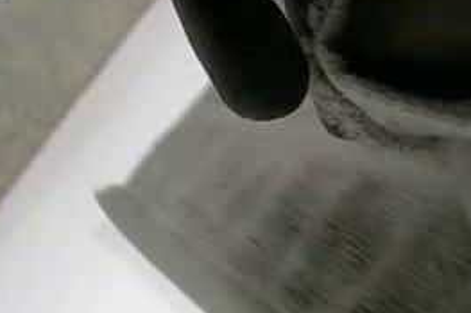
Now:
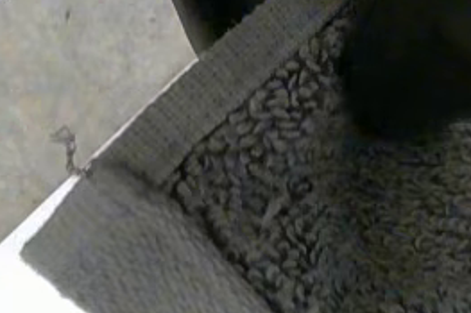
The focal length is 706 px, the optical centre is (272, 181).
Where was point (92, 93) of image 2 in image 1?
[24, 101]
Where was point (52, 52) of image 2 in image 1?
out of view
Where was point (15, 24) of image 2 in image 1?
out of view
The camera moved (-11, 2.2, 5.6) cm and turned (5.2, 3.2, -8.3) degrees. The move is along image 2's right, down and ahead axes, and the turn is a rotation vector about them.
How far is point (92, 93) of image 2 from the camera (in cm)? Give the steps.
Match in image 1: (24, 101)
Lens distortion: small
Without the rotation = (24, 101) rotated by (-5.2, -3.2, 8.3) degrees = (-9, 126)
Shift in x = -9 - 92 = -101 px
Pixels from centre = -9 - 272 = -281 px
Depth = (focal length · move right - pixels from centre · move ahead) / shift = (706 · (-11) - (-281) · 5.6) / (-101) = (-7766 - (-1573.6)) / (-101) = -6192.4 / (-101) = 61.3 cm
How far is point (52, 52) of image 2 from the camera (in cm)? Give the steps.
Match in image 1: out of view, so can't triangulate
Depth by eye ≈ 58.4 cm
